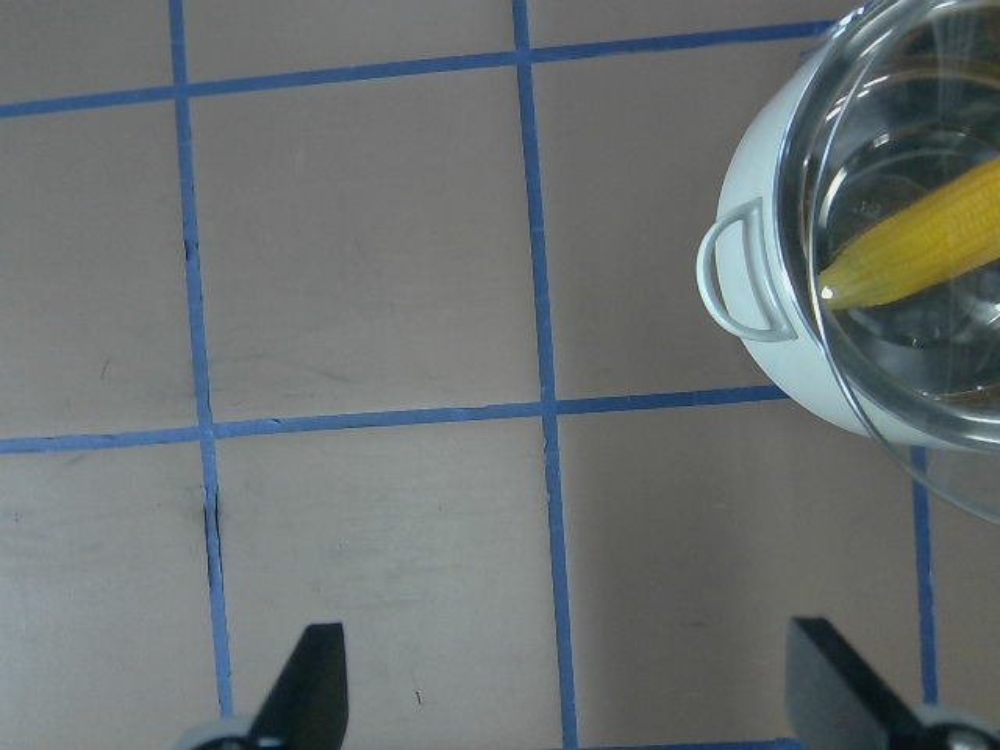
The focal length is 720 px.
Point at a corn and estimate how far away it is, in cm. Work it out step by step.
Location: (946, 235)
Edge pixels: (902, 211), (936, 281)
Apparent span = √((936 - 902)² + (281 - 211)²) = 78 px
Real span ≈ 4.3 cm
Depth = focal length × real span / apparent span = 720 × 4.3 / 78 = 39.7 cm
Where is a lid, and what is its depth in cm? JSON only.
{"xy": [897, 186], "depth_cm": 43.1}
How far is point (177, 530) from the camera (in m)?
0.508
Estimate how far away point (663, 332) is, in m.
0.484
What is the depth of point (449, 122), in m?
0.491
